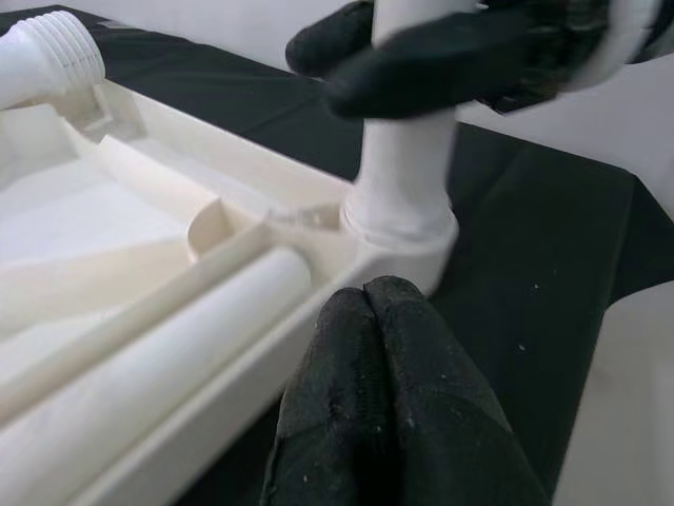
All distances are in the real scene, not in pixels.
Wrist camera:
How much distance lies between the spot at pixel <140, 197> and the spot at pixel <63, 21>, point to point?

5.8 in

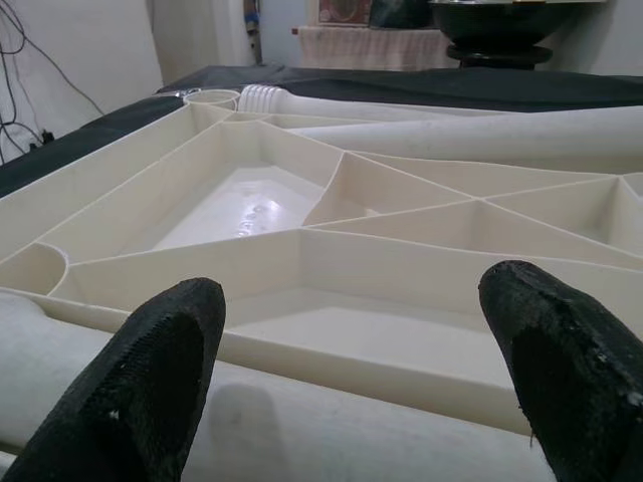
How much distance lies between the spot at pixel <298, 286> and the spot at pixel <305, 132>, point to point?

5.8 in

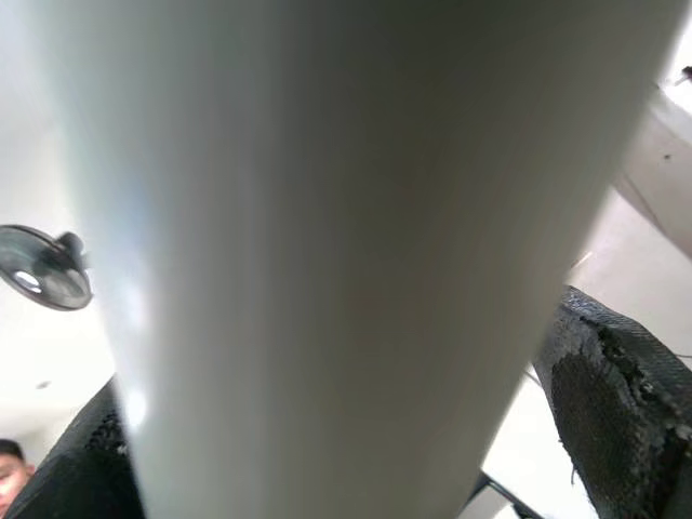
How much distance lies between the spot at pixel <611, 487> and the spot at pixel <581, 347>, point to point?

0.8 in

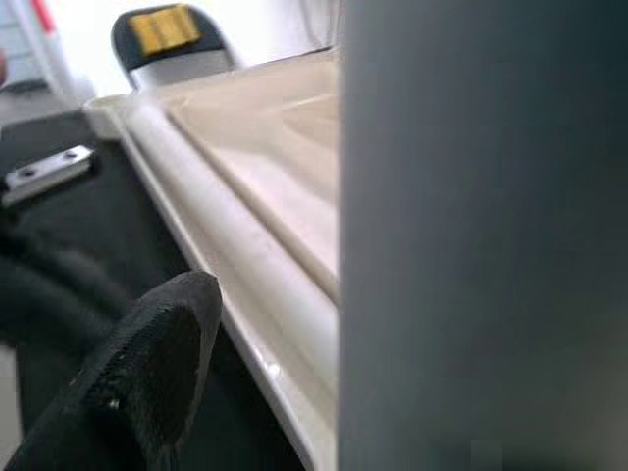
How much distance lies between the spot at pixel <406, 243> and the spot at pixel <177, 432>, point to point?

3.1 in

